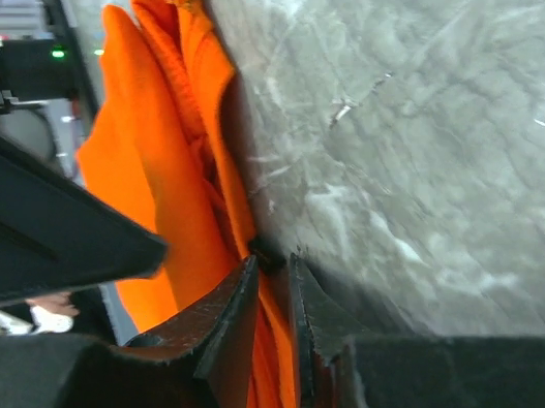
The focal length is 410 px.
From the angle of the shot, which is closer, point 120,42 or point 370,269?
point 370,269

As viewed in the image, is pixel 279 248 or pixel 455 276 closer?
pixel 455 276

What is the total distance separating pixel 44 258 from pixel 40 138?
7.726 ft

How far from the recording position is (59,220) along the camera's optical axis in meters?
0.133

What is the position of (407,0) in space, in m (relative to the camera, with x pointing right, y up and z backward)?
(0.029, 0.044, -0.087)

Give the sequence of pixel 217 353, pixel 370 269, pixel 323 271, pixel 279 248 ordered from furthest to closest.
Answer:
1. pixel 279 248
2. pixel 323 271
3. pixel 370 269
4. pixel 217 353

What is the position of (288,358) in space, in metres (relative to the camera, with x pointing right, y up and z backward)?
(0.006, -0.059, -0.151)

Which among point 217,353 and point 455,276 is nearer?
point 217,353

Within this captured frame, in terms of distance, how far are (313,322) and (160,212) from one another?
0.328ft

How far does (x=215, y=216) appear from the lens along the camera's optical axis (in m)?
0.174

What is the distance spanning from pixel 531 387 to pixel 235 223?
0.134 meters

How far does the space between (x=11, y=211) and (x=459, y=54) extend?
0.131m

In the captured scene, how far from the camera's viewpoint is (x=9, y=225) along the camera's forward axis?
0.416ft

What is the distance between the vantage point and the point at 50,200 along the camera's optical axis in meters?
0.133

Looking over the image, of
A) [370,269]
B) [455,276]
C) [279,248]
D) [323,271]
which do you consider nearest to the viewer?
[455,276]

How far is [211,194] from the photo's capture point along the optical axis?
0.172 metres

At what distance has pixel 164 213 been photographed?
0.166m

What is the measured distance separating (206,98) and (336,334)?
10.9 centimetres

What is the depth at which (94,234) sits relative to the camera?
0.137 metres

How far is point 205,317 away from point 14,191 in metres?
0.082

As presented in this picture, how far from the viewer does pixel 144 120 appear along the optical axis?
166 millimetres

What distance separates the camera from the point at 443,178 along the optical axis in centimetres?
8.9

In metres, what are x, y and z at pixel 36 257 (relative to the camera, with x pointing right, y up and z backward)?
(-0.074, -0.017, -0.129)
